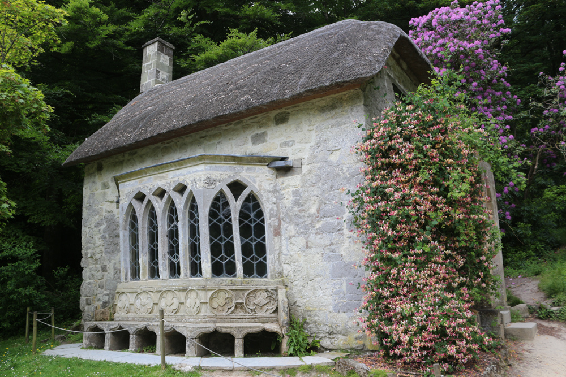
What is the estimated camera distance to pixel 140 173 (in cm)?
622

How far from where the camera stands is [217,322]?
5016 mm

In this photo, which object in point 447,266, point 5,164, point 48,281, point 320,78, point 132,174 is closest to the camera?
point 447,266

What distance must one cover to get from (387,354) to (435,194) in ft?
5.98

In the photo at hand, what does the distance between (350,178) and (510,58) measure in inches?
393

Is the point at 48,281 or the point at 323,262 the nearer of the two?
the point at 323,262

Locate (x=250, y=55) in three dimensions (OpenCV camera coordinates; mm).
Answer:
(-715, -2923, 8812)

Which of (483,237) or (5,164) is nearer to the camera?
(483,237)

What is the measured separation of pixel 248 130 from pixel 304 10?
10.5 metres

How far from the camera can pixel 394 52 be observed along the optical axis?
6680 mm

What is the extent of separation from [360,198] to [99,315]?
489 cm

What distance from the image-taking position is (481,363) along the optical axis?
4203 millimetres

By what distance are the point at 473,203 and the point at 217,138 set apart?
384 centimetres

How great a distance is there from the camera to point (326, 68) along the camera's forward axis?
5281mm

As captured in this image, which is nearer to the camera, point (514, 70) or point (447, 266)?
point (447, 266)

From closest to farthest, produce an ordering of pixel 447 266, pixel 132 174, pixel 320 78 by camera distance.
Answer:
pixel 447 266, pixel 320 78, pixel 132 174

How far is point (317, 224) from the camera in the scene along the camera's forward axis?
209 inches

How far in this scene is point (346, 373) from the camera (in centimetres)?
416

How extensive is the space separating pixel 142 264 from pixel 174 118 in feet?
7.70

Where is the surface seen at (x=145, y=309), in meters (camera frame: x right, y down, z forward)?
(-1.96, 1.73, 5.73)

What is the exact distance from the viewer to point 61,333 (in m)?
8.09

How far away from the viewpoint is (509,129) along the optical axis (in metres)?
9.93

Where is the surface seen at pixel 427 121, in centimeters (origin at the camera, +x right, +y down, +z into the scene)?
(161, -75, 449)
